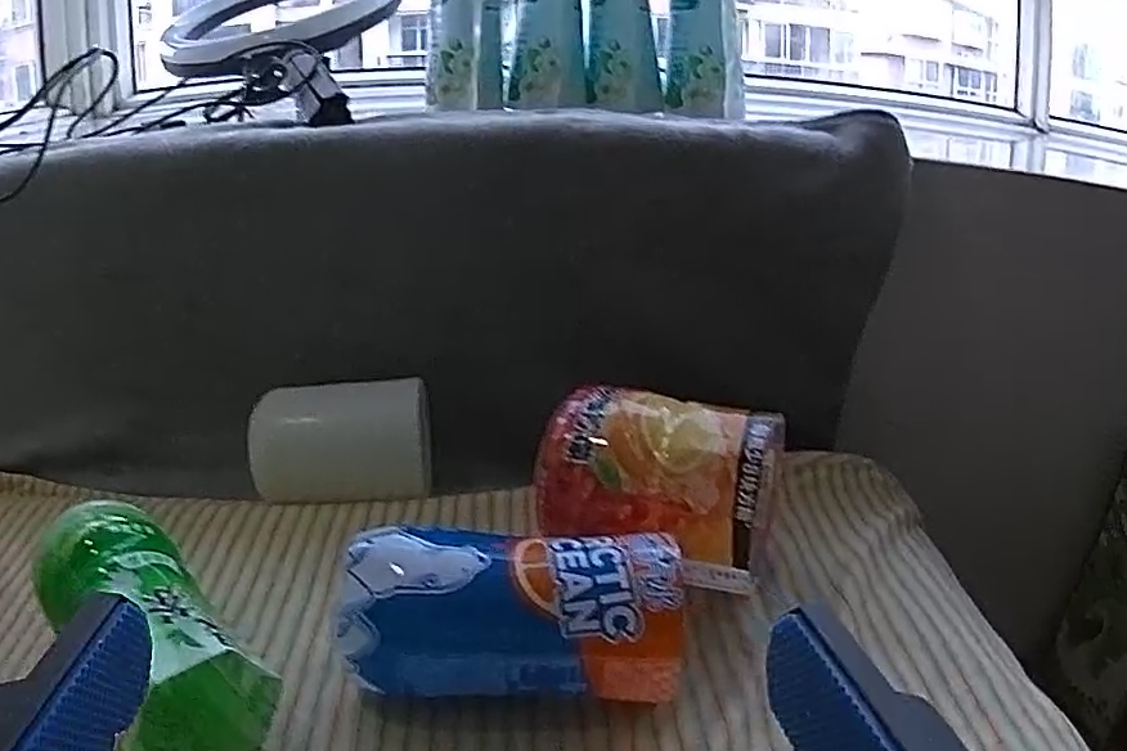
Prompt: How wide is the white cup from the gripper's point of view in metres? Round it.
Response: Best guess: 0.07m.

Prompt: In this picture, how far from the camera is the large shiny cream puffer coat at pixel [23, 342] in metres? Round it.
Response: I don't see the large shiny cream puffer coat anywhere in the frame.

